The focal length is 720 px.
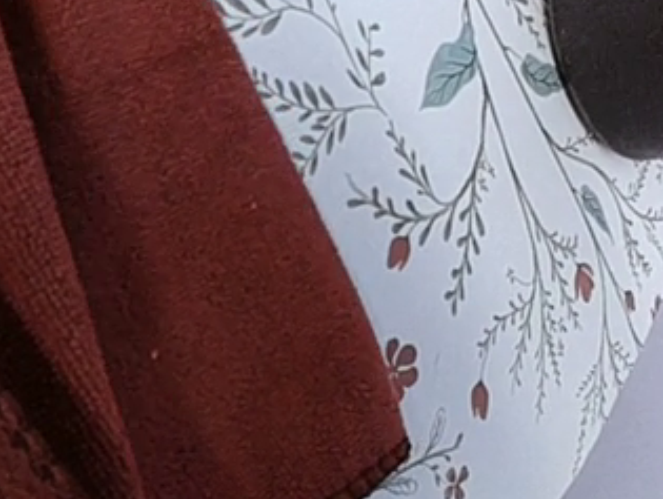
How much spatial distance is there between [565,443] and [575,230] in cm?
7.7

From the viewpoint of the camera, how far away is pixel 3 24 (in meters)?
0.119

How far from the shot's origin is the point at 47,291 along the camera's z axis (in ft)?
0.370

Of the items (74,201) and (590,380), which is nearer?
(74,201)

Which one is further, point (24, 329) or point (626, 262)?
point (626, 262)

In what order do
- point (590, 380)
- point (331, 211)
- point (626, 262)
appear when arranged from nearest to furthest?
point (331, 211), point (590, 380), point (626, 262)

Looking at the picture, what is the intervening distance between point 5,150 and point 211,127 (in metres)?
0.043

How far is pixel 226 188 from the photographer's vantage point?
14.1cm

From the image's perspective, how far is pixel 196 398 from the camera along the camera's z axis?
0.136m

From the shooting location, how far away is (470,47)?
0.217m

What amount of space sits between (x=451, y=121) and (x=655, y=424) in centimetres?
19.7

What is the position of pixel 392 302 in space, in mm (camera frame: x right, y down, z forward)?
(16, 14, 188)

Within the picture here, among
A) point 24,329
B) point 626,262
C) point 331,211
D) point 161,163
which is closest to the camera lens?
point 24,329

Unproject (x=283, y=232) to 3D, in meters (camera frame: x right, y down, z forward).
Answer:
(-0.010, -0.003, 0.147)

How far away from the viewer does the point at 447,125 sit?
8.15 inches

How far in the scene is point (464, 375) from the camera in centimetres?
20.7

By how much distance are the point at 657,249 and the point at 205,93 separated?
241mm

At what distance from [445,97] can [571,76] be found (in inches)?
2.58

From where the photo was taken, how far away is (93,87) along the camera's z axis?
12.9 cm

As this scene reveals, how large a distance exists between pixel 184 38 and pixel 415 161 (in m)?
0.080

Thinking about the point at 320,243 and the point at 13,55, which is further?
the point at 320,243

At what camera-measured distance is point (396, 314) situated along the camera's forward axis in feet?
0.620

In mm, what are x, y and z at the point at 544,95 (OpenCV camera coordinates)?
(76, -55, 245)
